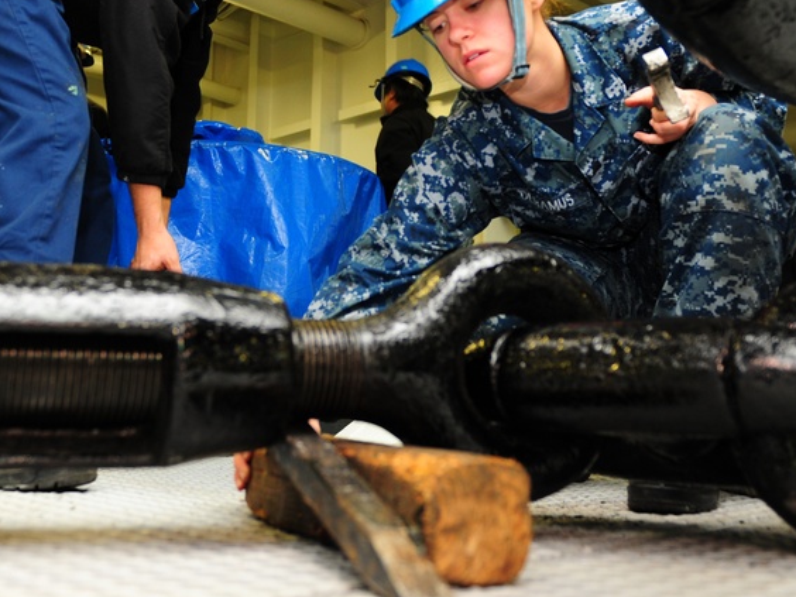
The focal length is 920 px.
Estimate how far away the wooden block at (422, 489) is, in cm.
63.8
